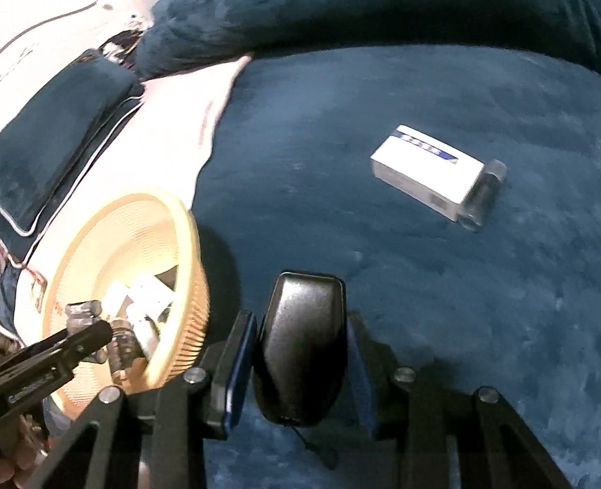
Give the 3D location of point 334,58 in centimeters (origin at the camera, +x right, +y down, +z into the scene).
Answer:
(7.0, -37.9, 49.8)

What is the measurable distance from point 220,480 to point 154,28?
1.054 metres

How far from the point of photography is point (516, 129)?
0.285 metres

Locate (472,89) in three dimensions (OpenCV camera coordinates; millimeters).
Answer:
(266, -241, 342)

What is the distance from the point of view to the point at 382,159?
0.950ft

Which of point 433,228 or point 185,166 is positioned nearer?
point 433,228

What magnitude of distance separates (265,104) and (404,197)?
329 millimetres

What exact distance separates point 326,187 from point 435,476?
1.040 feet

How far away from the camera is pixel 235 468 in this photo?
0.211 meters

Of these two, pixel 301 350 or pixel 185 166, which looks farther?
pixel 185 166

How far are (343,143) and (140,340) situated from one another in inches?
14.07

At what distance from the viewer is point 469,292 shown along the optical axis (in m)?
0.226

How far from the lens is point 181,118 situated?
573mm

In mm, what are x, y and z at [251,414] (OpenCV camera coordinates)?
(-46, 160, 236)

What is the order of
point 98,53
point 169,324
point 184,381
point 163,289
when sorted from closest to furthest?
1. point 184,381
2. point 169,324
3. point 163,289
4. point 98,53

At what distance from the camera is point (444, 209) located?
26.5 centimetres

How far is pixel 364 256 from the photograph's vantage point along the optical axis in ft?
0.915

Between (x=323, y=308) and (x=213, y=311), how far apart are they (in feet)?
0.718

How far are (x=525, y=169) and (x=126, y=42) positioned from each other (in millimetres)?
1439

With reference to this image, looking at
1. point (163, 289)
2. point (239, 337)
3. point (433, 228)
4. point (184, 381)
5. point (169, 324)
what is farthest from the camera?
point (163, 289)

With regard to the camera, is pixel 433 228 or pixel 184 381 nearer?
pixel 184 381

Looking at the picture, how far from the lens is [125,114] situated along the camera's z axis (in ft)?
2.339

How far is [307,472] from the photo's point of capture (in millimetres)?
194
